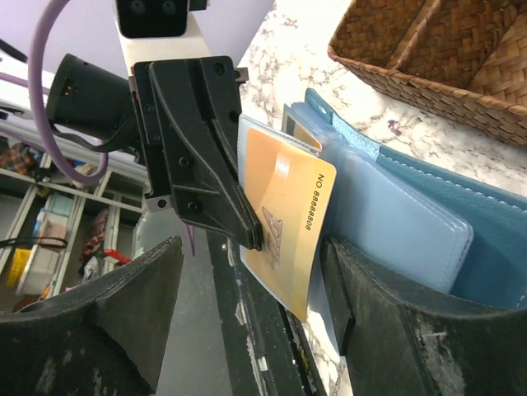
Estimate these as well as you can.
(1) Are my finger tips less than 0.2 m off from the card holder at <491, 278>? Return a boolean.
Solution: true
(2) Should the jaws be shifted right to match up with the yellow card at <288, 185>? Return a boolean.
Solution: true
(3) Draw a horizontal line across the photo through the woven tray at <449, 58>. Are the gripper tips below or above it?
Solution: below
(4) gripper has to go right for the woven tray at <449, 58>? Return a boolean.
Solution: true
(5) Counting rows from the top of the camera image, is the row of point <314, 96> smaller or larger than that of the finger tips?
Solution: smaller
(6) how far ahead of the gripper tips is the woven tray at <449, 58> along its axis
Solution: roughly 0.163 m
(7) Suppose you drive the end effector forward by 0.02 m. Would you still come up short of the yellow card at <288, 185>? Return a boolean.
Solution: false
